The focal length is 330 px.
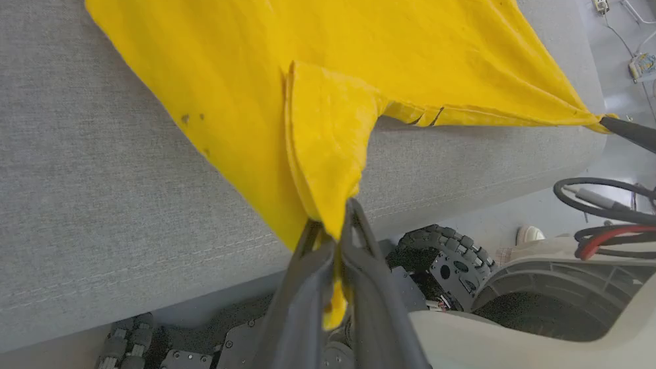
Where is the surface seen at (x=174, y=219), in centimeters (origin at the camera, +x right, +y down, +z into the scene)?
(-8.6, 2.0, 17.9)

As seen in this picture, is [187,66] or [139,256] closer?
[187,66]

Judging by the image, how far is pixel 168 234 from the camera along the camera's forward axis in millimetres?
178

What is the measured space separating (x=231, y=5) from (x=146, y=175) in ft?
0.320

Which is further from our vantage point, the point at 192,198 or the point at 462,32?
the point at 462,32

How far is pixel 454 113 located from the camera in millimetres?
278

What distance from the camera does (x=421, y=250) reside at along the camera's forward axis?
1.830ft

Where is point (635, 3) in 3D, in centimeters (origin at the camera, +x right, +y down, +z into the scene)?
(225.6, -132.9, 225.4)

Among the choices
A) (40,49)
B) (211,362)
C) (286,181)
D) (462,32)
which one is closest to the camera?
(286,181)

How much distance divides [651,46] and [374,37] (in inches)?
120.72

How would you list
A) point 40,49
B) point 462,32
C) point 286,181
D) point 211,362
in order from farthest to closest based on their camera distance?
point 211,362 > point 462,32 > point 40,49 > point 286,181

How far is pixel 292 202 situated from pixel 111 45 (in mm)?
133

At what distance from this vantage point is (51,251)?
0.488ft

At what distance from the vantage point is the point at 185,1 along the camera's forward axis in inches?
5.94

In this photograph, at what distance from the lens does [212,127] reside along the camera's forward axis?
139 millimetres

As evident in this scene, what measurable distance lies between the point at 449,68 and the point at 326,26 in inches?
4.97

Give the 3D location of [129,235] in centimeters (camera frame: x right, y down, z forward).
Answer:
(-10.4, 2.7, 16.7)

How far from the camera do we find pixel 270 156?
132mm

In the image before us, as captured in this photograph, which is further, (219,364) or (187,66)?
(219,364)

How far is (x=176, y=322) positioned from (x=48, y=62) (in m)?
0.317

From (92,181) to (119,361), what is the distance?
24.3cm

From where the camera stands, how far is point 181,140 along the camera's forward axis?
0.181 m

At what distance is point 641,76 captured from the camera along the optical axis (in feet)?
6.205
